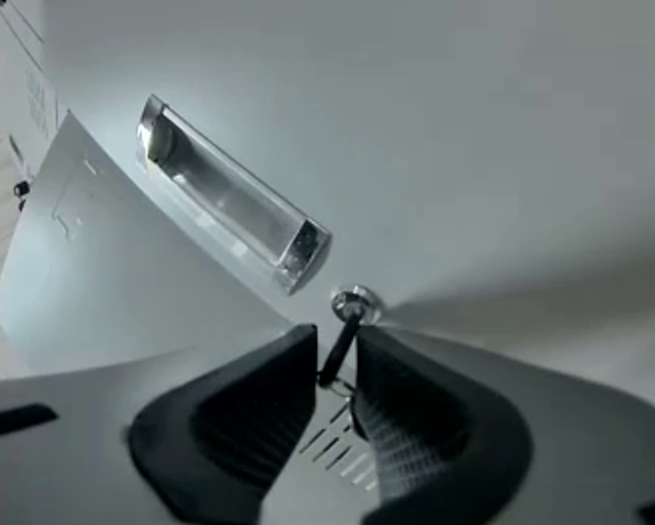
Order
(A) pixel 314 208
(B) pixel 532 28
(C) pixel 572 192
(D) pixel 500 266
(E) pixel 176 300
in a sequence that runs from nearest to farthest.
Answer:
1. (B) pixel 532 28
2. (C) pixel 572 192
3. (D) pixel 500 266
4. (A) pixel 314 208
5. (E) pixel 176 300

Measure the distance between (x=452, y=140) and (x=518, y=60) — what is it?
3.1 centimetres

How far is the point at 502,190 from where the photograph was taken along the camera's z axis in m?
0.09

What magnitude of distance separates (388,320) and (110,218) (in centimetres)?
21.3

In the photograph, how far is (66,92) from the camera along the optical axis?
180 millimetres

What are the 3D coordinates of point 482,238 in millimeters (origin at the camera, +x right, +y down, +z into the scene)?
(54, -7, 100)

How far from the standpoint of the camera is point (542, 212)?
85mm

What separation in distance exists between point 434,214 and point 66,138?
297mm

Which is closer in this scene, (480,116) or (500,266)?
(480,116)

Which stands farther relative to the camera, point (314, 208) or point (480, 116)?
point (314, 208)

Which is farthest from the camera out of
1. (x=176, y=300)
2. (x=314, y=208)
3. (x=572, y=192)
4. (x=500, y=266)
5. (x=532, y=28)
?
(x=176, y=300)

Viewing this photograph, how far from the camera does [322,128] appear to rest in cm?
10.2

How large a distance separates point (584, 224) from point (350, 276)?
9.3cm

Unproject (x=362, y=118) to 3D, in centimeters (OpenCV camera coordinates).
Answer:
(1.2, -4.8, 9.3)

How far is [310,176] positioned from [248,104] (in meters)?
0.04

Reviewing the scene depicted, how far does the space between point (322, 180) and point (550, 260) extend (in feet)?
0.29

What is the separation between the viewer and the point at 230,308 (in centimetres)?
20.3

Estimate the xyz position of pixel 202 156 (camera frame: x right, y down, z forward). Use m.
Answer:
(-0.060, -0.048, 0.130)

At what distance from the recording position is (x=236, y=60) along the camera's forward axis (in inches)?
3.90

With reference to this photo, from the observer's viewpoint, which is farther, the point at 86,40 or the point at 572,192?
the point at 86,40

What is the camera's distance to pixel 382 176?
103 millimetres

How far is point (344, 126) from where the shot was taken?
98 millimetres

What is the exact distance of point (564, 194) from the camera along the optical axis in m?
0.08
